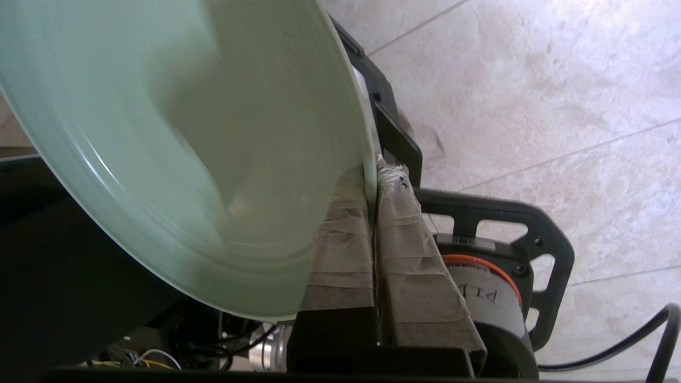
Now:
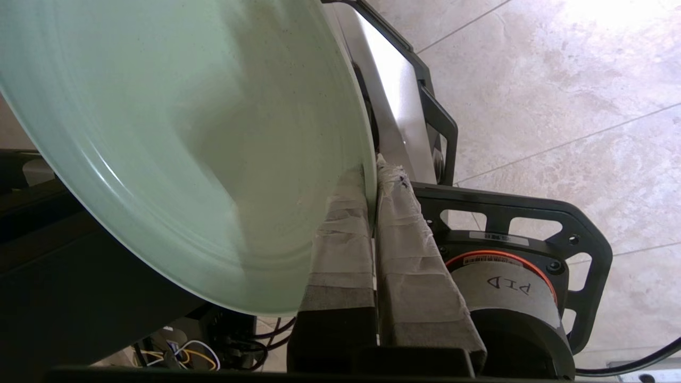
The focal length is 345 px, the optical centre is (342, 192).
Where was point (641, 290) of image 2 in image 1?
[618, 316]
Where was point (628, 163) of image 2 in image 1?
[614, 184]
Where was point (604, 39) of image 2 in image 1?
[596, 42]
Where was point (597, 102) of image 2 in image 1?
[584, 116]
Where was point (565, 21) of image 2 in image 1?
[552, 18]
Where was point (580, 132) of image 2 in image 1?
[563, 149]
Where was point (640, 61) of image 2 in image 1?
[636, 69]
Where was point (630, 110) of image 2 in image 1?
[620, 126]
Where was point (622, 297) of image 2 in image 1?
[598, 322]
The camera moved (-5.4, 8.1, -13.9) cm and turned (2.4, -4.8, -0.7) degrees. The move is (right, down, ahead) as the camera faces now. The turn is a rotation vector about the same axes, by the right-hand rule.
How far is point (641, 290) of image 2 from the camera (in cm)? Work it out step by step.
Match in image 1: (618, 316)
Lens distortion: small
Without the rotation = (618, 316) rotated by (-2.4, 4.8, 0.7) degrees = (673, 347)
Parallax in y = 347 - 290 = 57 px
Pixels from centre = 347 - 192 = 155 px
Depth = (focal length * move down - pixels from centre * move ahead) / parallax = (345 * 8.1 - 155 * (-13.9)) / 57 = (2794.5 - (-2154.5)) / 57 = 4949 / 57 = 86.8 cm
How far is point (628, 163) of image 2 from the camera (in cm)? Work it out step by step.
Match in image 1: (614, 184)
Lens distortion: small
Without the rotation = (614, 184) rotated by (-2.4, 4.8, 0.7) degrees = (664, 202)
Parallax in y = 202 - 163 = 39 px
Pixels from centre = 202 - 192 = 10 px
Depth = (focal length * move down - pixels from centre * move ahead) / parallax = (345 * 8.1 - 10 * (-13.9)) / 39 = (2794.5 - (-139)) / 39 = 2933.5 / 39 = 75.2 cm
